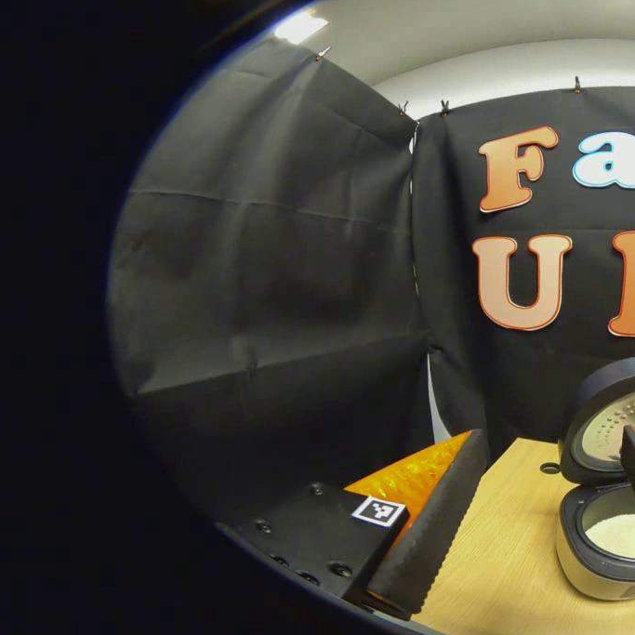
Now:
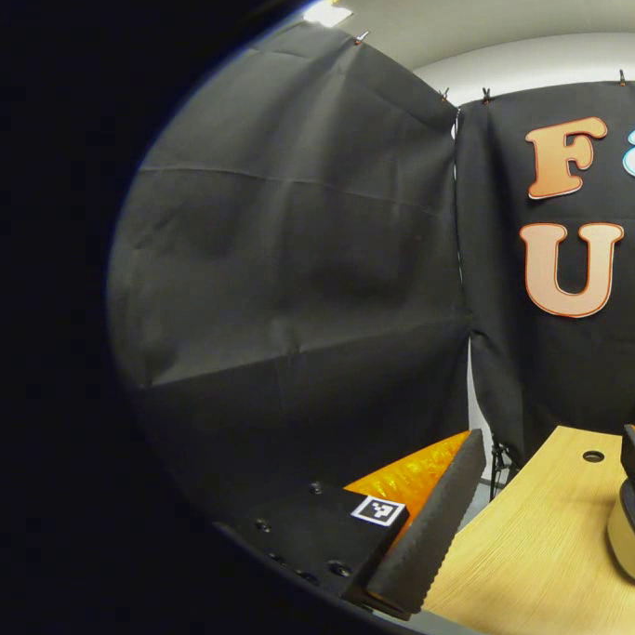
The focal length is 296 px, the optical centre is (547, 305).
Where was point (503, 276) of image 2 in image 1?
[459, 290]
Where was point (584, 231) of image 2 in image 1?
[533, 244]
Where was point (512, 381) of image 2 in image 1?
[472, 394]
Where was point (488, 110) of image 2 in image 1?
[445, 122]
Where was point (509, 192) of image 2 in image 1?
[463, 206]
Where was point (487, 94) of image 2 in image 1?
[446, 106]
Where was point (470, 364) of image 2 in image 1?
[430, 379]
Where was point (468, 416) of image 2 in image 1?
[432, 429]
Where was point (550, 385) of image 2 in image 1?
[509, 397]
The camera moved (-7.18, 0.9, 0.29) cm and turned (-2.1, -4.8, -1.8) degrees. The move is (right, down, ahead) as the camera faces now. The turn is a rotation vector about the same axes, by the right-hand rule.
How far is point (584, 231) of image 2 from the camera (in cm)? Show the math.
In image 1: (533, 244)
Lens distortion: too large to triangulate
Depth by eye: about 84.6 cm
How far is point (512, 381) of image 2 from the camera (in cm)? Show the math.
In image 1: (472, 394)
Lens distortion: too large to triangulate
Depth by eye: about 107.6 cm
